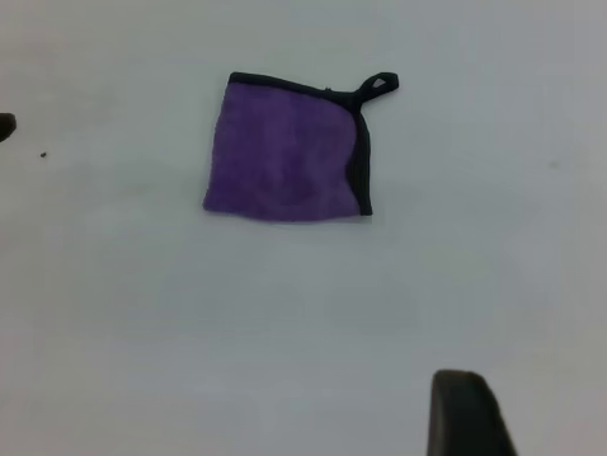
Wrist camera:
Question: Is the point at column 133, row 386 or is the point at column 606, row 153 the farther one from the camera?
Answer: The point at column 606, row 153

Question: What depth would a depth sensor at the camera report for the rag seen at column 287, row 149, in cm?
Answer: Approx. 56.5 centimetres

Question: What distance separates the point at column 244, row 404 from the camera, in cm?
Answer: Approx. 47.7 centimetres

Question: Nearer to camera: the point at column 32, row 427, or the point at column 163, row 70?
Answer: The point at column 32, row 427

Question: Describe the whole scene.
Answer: A folded purple cloth with black edging and a black hanging loop lies on a plain, pale surface. Dark, blurry shapes, probably parts of the gripper, poke in at the left edge and the bottom right. The surface is otherwise mostly bare, with a small dark speck near the left side.

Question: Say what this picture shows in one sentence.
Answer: A purple cloth with black trim and a small loop at one corner lies on a pale, mostly empty surface, with dark shapes at the edges of the view.

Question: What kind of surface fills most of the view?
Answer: A plain, pale grey-white surface

